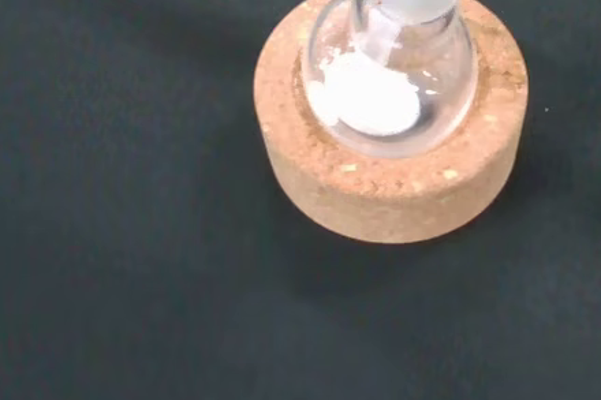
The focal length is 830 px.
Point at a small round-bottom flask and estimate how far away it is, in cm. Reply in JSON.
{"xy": [391, 59], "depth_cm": 21.9}
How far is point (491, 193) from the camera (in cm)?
24.7
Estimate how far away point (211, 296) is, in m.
0.238
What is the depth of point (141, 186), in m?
0.254
